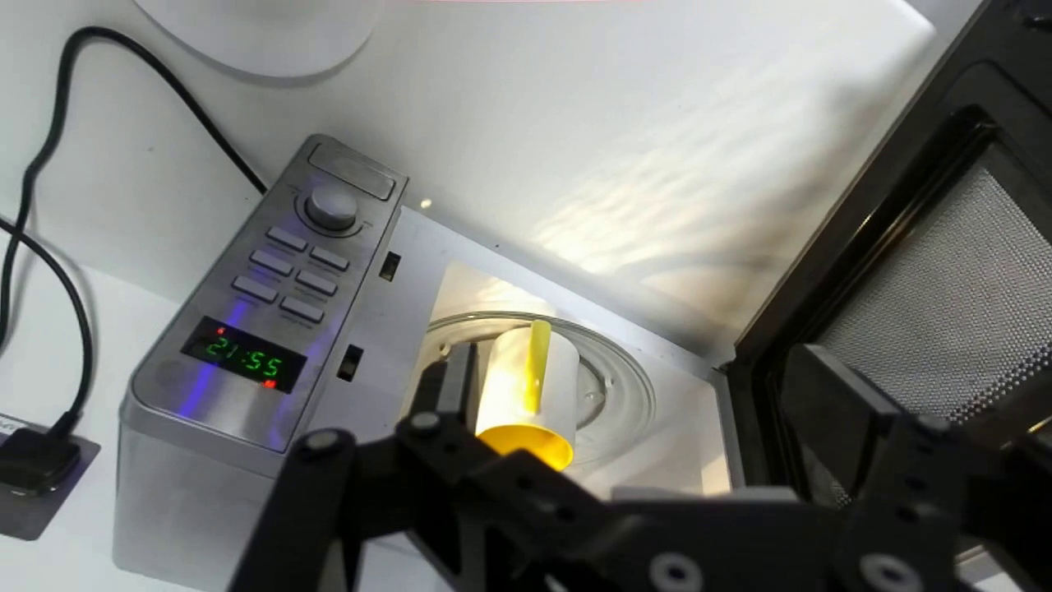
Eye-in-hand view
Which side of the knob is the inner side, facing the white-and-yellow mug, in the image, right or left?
right

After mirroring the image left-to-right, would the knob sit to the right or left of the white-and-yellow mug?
right

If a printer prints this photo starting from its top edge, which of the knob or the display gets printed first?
the knob

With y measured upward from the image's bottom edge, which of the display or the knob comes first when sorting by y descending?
the knob

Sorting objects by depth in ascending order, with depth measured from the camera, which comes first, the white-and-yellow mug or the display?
the display

